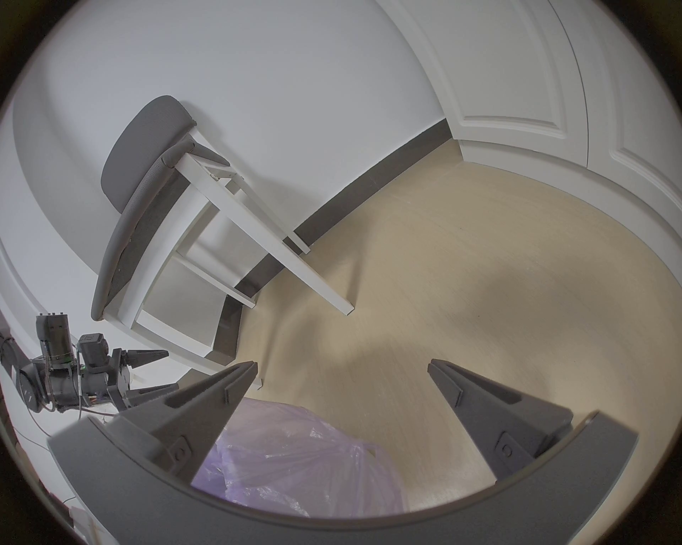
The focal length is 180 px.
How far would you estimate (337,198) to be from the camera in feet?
2.188

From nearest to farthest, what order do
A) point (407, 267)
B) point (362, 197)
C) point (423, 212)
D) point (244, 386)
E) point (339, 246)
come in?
1. point (244, 386)
2. point (407, 267)
3. point (423, 212)
4. point (339, 246)
5. point (362, 197)

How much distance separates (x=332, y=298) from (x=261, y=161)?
0.509 meters

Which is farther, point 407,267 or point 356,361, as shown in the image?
point 407,267

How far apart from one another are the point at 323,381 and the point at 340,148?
69.9cm

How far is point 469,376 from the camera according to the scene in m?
0.061

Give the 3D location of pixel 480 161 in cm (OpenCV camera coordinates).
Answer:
(43.4, -34.8, 43.1)

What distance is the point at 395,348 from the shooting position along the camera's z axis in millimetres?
309

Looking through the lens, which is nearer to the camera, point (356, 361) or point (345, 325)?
point (356, 361)

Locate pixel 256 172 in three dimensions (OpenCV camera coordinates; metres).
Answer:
(-0.285, -0.341, 0.541)

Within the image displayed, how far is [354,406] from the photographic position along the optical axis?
0.925 feet

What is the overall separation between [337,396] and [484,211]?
0.513 metres

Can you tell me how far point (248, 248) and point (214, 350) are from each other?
398 millimetres

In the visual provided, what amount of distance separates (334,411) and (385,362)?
135 mm

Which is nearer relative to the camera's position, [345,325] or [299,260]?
[299,260]

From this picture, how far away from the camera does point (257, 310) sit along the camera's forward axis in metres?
0.692

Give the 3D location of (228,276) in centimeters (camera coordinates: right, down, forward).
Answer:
(-47.6, 1.5, 70.7)

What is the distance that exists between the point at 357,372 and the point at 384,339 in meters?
0.082

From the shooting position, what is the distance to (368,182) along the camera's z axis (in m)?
0.665

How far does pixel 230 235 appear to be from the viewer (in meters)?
0.623

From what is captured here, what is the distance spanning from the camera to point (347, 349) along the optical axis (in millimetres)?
365

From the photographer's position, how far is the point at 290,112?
45.5 centimetres

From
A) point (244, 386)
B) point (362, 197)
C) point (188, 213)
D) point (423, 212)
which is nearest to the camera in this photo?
point (244, 386)
